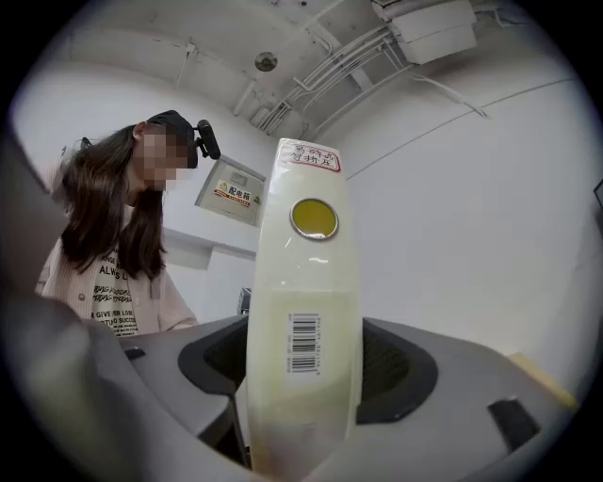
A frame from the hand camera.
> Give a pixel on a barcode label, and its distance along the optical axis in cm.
302,343, 7 cm
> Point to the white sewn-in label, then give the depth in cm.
no white sewn-in label in view
